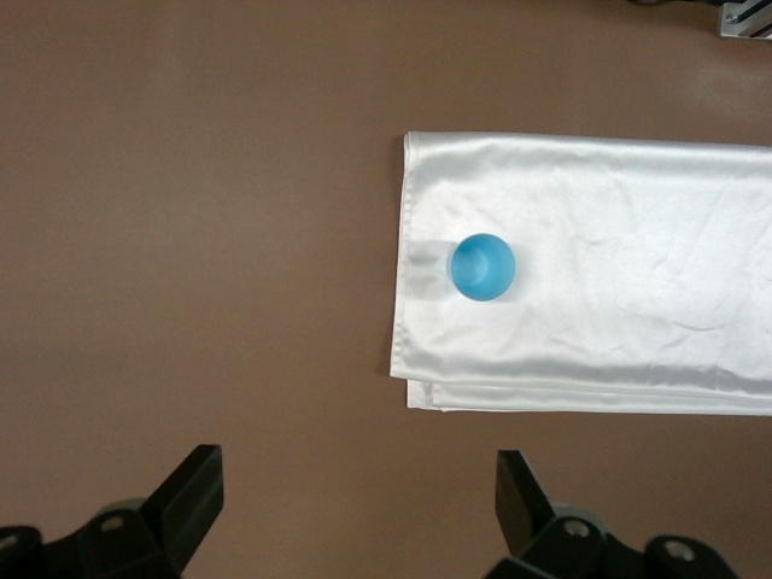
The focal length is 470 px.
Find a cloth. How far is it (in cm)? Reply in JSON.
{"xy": [636, 306], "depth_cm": 61.2}
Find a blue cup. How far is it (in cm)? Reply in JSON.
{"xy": [484, 259], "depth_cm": 53.3}
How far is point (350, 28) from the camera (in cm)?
58.2
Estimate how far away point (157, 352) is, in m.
0.605
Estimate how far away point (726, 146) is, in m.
0.599
